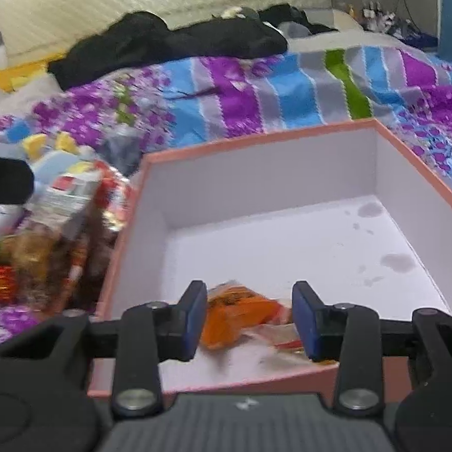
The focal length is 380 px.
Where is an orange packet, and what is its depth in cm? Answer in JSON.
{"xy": [238, 318], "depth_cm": 33.3}
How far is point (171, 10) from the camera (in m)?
1.77
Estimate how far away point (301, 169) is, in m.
0.51
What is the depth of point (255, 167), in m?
0.50
